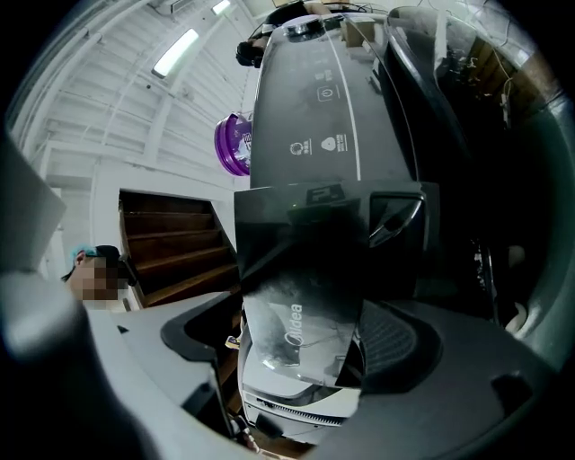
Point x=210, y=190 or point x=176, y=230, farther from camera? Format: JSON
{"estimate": "point x=210, y=190"}

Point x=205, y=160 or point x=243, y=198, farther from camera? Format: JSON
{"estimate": "point x=205, y=160"}

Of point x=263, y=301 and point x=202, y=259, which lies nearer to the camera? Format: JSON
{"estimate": "point x=263, y=301"}

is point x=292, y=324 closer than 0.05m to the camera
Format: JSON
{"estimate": false}

